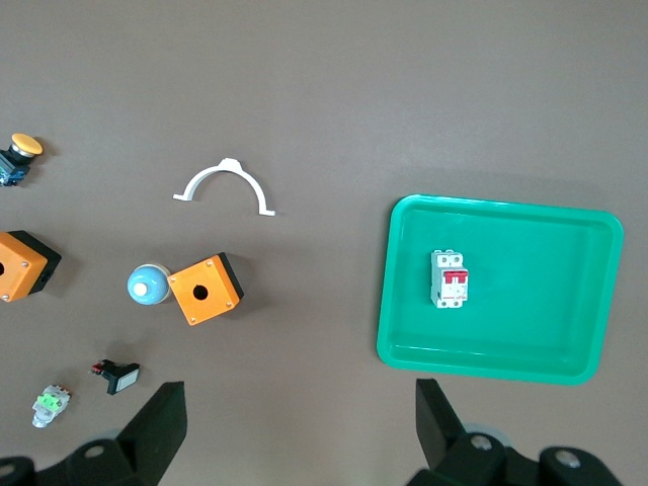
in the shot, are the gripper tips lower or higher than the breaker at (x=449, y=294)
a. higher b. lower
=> b
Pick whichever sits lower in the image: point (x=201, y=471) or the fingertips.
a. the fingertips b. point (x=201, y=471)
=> b
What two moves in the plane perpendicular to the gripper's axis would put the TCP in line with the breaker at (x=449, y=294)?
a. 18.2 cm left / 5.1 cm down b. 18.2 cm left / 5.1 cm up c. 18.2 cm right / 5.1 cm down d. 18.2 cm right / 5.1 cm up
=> c
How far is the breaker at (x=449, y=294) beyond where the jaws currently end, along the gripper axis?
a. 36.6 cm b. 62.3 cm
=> a
